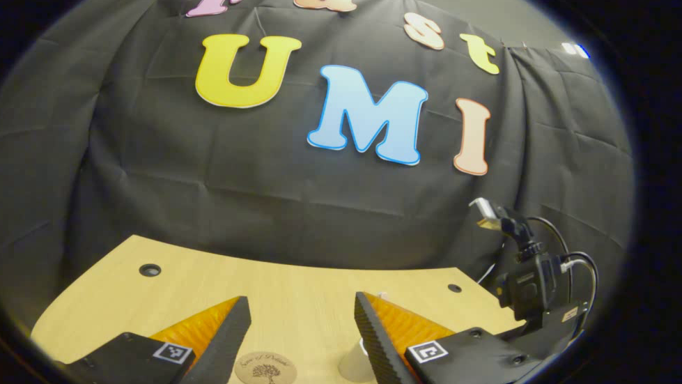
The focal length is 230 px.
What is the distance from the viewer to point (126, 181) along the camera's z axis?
0.533 meters

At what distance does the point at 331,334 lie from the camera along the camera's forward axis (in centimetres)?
37.7

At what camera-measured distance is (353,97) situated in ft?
2.337

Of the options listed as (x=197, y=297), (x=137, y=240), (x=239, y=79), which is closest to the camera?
(x=197, y=297)

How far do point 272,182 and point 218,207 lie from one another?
0.207 metres

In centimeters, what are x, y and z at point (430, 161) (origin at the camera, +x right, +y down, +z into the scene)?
(34.3, -13.1, 79.8)

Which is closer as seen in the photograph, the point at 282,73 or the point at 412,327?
the point at 412,327

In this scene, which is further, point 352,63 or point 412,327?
point 352,63

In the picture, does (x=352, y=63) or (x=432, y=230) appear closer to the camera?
(x=352, y=63)

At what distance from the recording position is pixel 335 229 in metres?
0.774

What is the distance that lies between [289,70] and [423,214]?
77.2 centimetres

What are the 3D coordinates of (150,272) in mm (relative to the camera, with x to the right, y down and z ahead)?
(-459, 229, 363)

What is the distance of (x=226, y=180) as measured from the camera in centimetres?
65.1

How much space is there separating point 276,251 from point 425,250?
60.6 centimetres

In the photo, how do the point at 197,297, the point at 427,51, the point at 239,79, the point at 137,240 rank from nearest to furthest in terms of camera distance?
the point at 197,297
the point at 137,240
the point at 239,79
the point at 427,51

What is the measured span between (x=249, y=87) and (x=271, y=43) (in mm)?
224

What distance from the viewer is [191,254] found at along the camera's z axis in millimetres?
519

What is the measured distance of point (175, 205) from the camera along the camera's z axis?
611mm

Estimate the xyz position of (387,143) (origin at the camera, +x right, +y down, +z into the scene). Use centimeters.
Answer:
(17.0, -19.5, 76.8)

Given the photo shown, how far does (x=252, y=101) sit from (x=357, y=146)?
0.396 m

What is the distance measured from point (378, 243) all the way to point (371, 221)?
0.109 metres

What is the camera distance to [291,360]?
0.913ft

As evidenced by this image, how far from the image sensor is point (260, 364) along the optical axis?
0.823 feet
